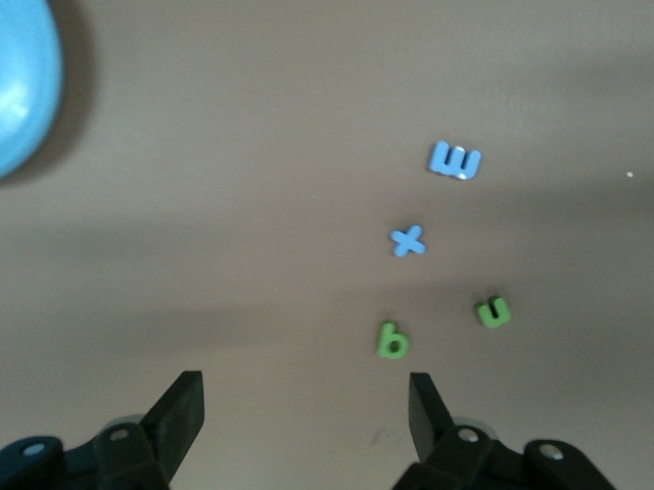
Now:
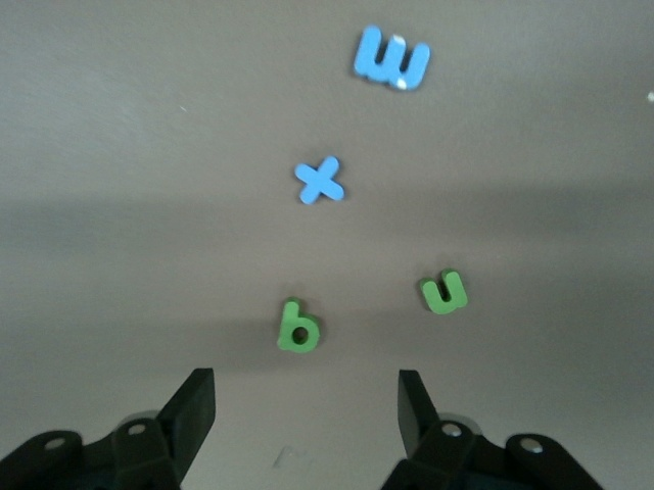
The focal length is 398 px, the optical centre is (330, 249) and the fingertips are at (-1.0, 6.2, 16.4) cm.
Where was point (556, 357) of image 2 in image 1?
[575, 359]
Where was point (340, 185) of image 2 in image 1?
[423, 243]
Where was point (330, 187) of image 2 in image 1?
[415, 245]
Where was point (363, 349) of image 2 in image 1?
[438, 355]
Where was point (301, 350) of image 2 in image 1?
[395, 357]
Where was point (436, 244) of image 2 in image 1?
[487, 280]
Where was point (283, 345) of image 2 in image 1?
[381, 354]
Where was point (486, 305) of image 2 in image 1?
[524, 321]
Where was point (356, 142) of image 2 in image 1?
[432, 214]
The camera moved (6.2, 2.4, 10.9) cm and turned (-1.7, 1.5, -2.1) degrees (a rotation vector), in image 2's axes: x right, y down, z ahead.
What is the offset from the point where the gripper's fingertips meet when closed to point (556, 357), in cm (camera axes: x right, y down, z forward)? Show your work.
In image 1: (575, 359)
Lens distortion: small
Corrected for the turn = (575, 359) rotated by (1.7, -1.5, 2.1) degrees = (555, 353)
Shift in y = 353 - 357 = -4 px, too small to triangulate
Depth by eye: about 25.8 cm
Right of the camera: about 14.8 cm
Down from the camera: about 7.1 cm
From the fingertips = (right, down, depth) - fingertips = (14.8, 7.1, 25.8) - (-1.0, 6.2, 16.4) = (15.8, 0.9, 9.4) cm
Between the fingers? no
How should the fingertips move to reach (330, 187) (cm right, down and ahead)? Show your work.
In image 1: (415, 245)
Lens distortion: small
Corrected for the turn = (415, 245) rotated by (1.7, -1.5, 2.1) degrees = (405, 236)
Shift in x = 405 - 330 = 75 px
Pixels from centre = 405 - 330 = 75 px
Depth = (focal length * move right - pixels from centre * move ahead) / shift = (398 * 6.2 - 75 * 10.9) / 75 = (2467.6 - 817.5) / 75 = 1650.1 / 75 = 22.0 cm
Right of the camera = (x - centre x) * depth / focal length = (330 - 330) * 22.0 / 398 = 0.0 cm
Down from the camera = (y - centre y) * depth / focal length = (187 - 249) * 22.0 / 398 = -3.4 cm
From the fingertips = (right, down, depth) - fingertips = (0.0, -3.4, 22.0) - (-1.0, 6.2, 16.4) = (1.0, -9.6, 5.6) cm
Between the fingers? no
